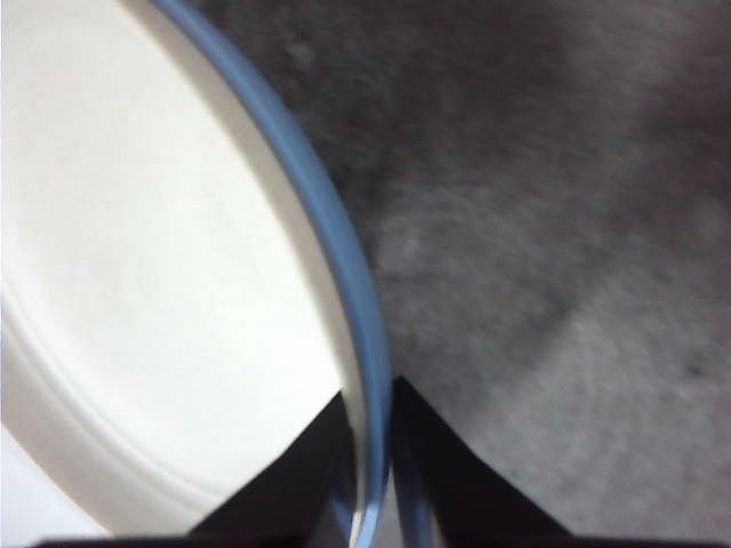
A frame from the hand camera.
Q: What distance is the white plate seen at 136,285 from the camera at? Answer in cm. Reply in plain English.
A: The white plate seen at 136,285 lies at roughly 17.4 centimeters from the camera.
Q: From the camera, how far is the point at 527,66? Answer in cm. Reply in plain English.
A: The distance from the camera to the point at 527,66 is 13.6 centimeters.
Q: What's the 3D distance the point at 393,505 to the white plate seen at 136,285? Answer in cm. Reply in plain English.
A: Going straight from the point at 393,505 to the white plate seen at 136,285 covers 12.8 centimeters.
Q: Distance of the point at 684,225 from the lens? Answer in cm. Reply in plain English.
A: As far as I can tell, the point at 684,225 is 12.9 centimeters from the camera.
